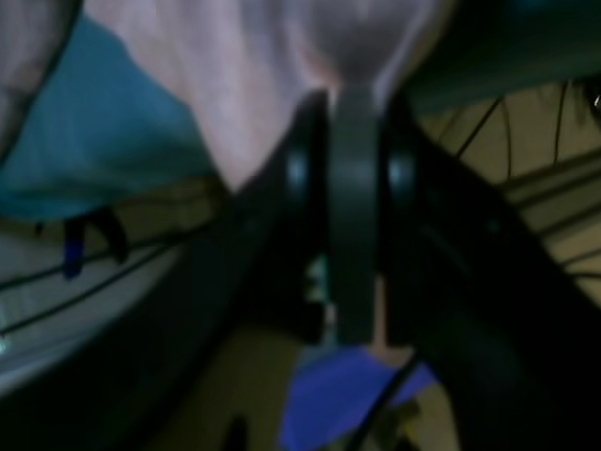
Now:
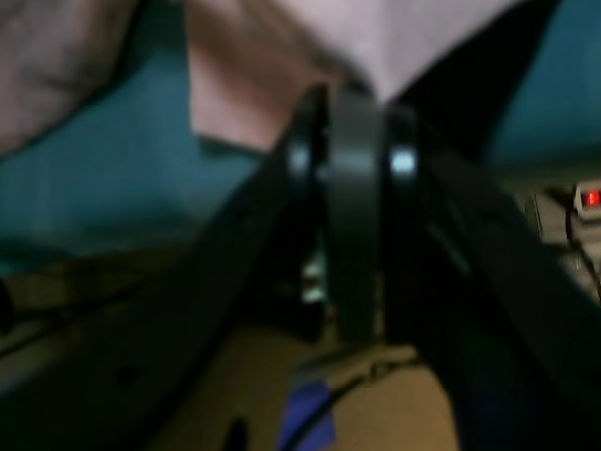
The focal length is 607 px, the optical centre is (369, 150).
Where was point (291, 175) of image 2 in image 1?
on the gripper
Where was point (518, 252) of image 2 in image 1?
on the gripper
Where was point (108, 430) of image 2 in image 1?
on the gripper
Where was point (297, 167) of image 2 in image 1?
on the gripper
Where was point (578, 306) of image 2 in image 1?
on the gripper
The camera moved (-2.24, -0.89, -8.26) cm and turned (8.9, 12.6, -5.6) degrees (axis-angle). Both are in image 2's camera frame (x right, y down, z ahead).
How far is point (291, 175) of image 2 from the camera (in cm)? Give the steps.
Same point in image 1: it moves with the camera, so can't triangulate
Depth ~ 9.0 cm
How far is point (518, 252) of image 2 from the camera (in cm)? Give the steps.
Same point in image 1: it moves with the camera, so can't triangulate
Depth ~ 7.6 cm
